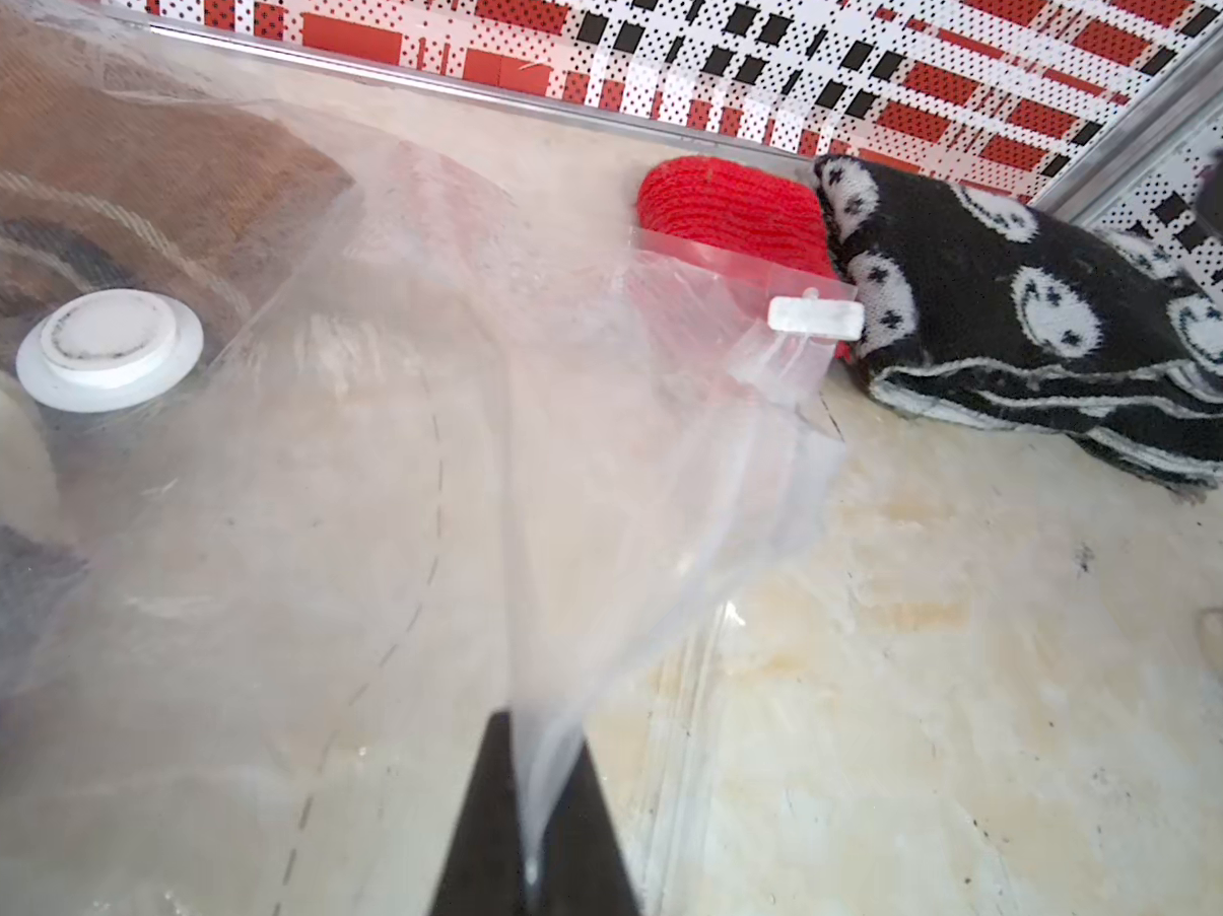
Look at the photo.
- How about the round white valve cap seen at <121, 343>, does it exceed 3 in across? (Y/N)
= N
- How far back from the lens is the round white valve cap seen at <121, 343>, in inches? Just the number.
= 8.7
